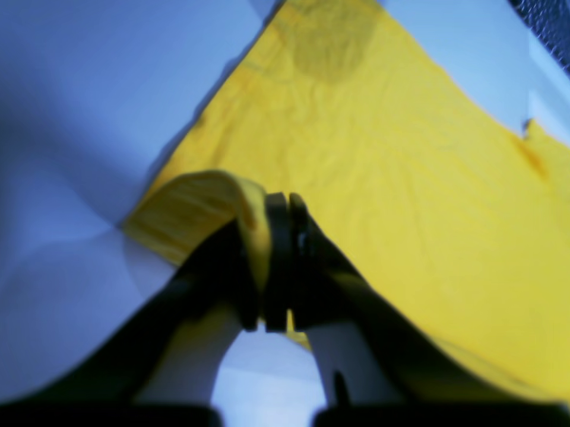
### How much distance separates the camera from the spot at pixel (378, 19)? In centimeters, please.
39.8

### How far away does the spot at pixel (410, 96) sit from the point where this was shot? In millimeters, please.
379

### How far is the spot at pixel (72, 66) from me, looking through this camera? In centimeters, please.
20.5

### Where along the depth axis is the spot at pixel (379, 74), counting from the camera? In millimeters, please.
363

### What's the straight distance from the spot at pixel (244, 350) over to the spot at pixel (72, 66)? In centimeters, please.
21.7

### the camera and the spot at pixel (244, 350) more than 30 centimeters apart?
no

